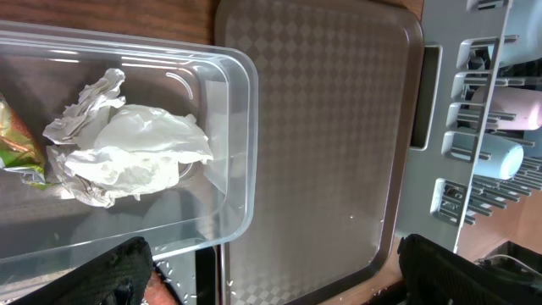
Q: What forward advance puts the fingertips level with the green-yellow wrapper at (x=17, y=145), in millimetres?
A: approximately 82 millimetres
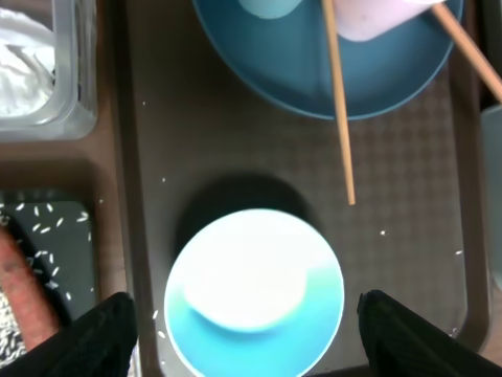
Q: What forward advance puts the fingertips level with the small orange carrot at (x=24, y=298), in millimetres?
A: approximately 94 millimetres
